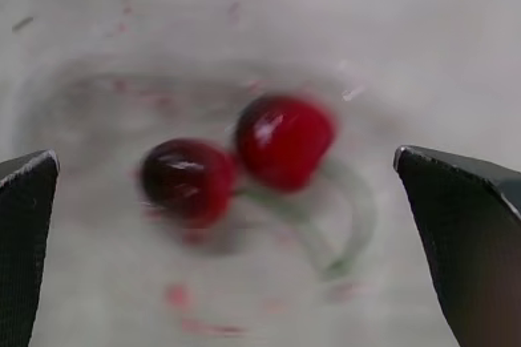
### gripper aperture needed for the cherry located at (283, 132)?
~3.1 centimetres

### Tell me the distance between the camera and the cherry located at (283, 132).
~17.0 centimetres

